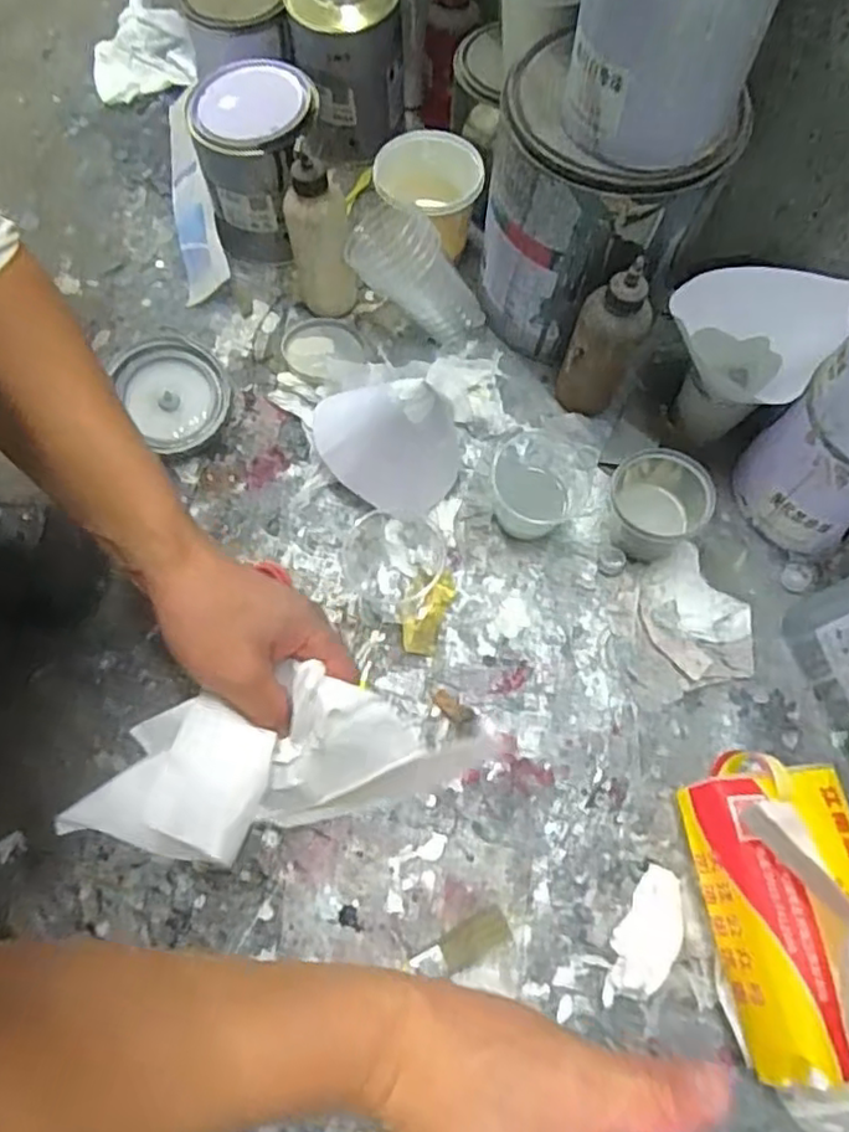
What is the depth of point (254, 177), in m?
0.621
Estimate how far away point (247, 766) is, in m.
0.356
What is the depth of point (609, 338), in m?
0.557
